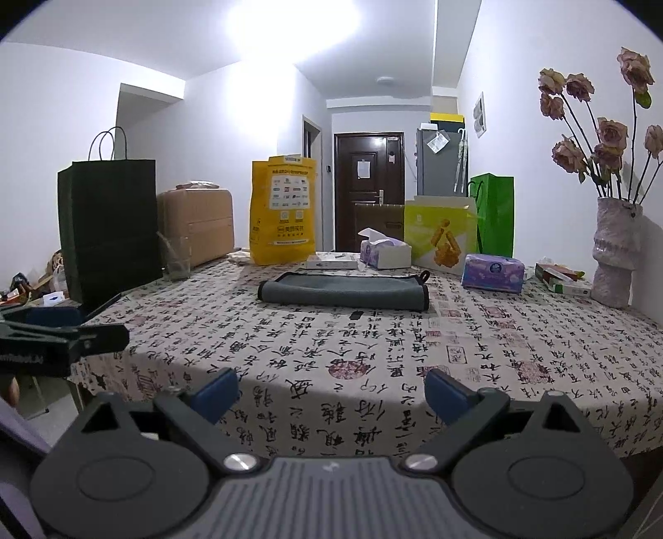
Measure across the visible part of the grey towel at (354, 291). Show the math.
Real size ≈ 28.8 cm
Opposite edges: (257, 291), (427, 291)
Size in the image = 427 − 257 = 170 px
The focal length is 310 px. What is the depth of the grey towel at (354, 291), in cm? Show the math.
Distance from the camera = focal length × real size / size in the image = 310 × 28.8 / 170 = 52.5 cm
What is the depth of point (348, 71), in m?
3.195
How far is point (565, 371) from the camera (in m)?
0.278
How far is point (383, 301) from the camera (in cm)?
49.3
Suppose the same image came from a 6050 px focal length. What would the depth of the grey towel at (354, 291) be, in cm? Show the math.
Distance from the camera = focal length × real size / size in the image = 6050 × 28.8 / 170 = 1024.9 cm
